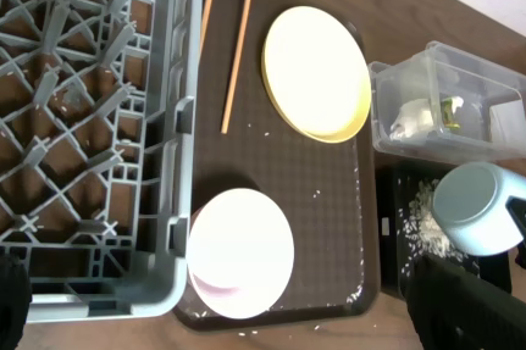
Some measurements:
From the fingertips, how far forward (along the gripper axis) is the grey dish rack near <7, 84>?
Around 25.5 centimetres.

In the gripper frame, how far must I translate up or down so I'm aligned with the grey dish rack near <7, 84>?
Down by 3.9 centimetres.

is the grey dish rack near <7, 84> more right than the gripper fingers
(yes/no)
No.

